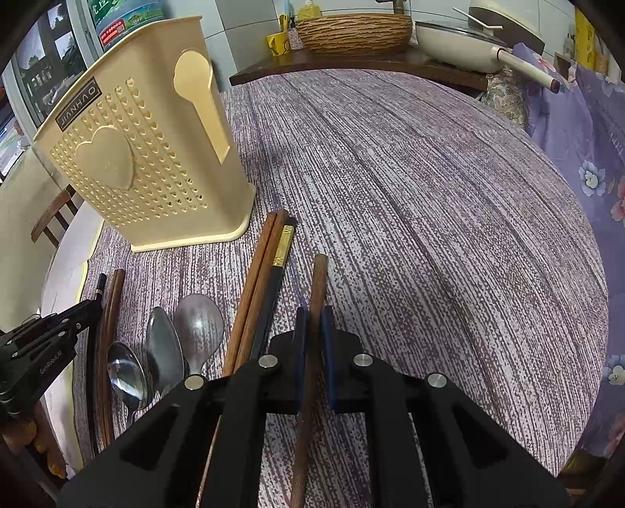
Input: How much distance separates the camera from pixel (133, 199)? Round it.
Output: 13 centimeters
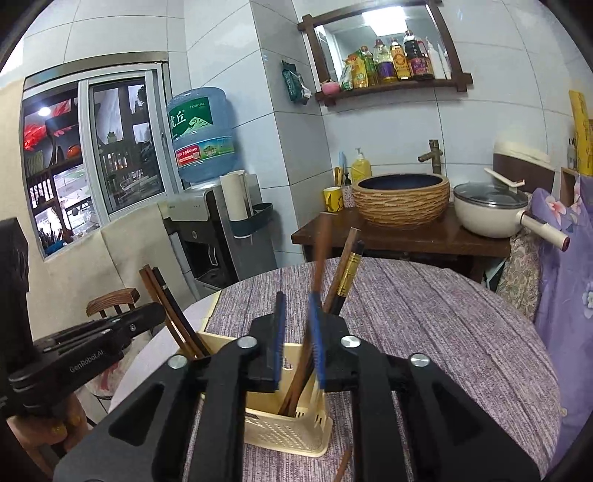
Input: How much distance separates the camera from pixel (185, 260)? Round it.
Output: 101 centimeters
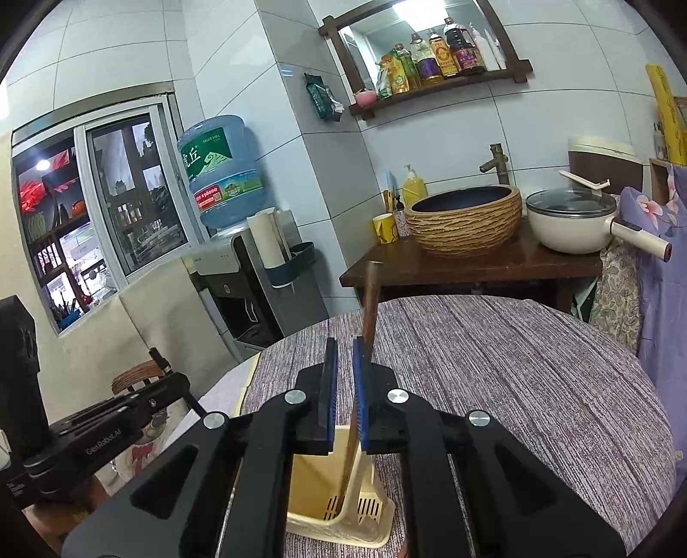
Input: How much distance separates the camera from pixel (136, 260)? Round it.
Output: 78 centimeters
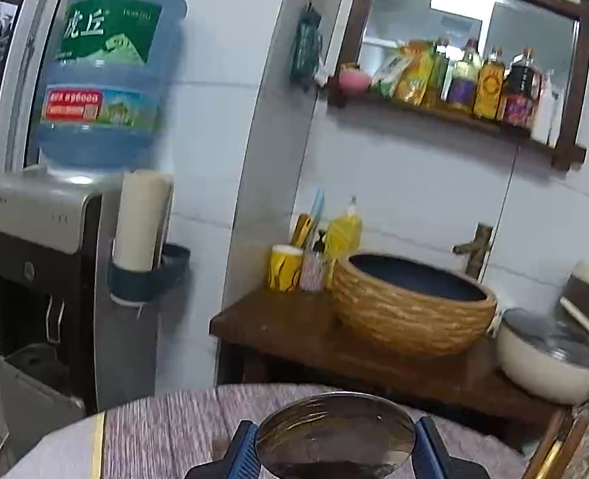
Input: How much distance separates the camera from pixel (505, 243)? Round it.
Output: 106 centimeters
